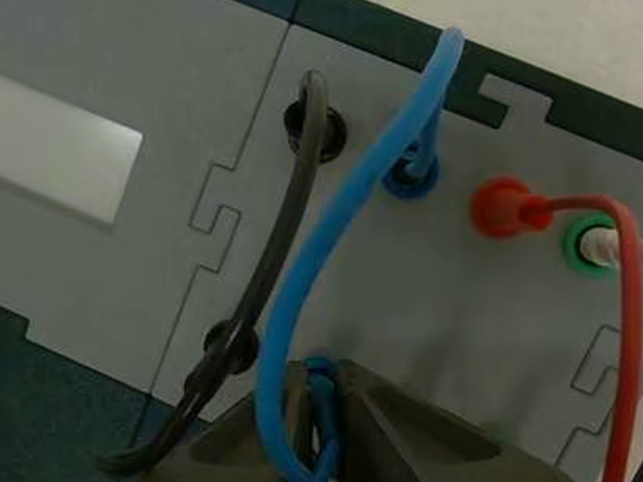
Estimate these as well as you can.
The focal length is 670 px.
1. The spot at [175, 226] — depth?
approx. 166 mm
2. From the camera's point of view, is the spot at [147, 159] more than 90 mm away?
yes
3. Please compute the straight-line distance between the spot at [605, 307] and the spot at [147, 159].
approx. 115 mm
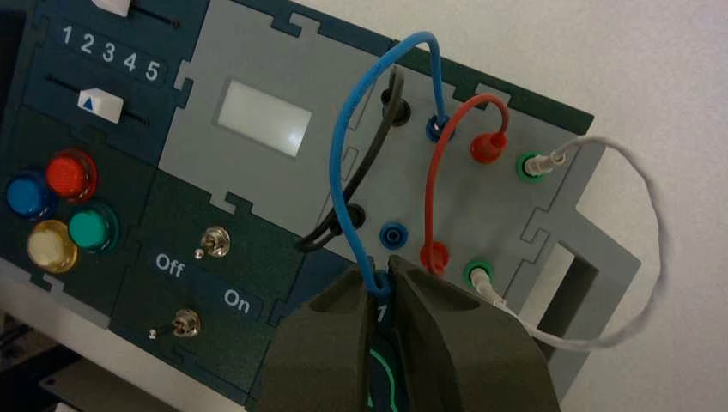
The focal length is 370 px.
4. The empty blue socket near [393, 234] — depth?
approx. 184 mm
5. From the camera's point of view, is the spot at [572, 27] more than 400 mm away?
no
6. Please compute the straight-line distance between the empty blue socket near [393, 234] and the spot at [65, 73].
approx. 213 mm
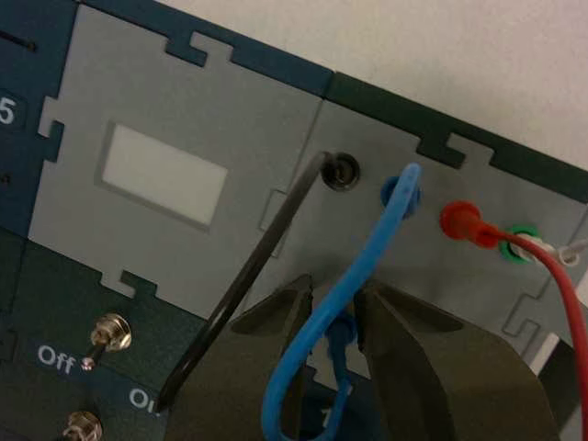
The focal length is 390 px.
7. The spot at [443, 326] — depth?
approx. 89 mm
8. From the camera's point of view, is the spot at [322, 286] more than 300 mm away?
no
9. Please compute the straight-line distance between the spot at [297, 58] and the spot at [518, 311].
approx. 122 mm
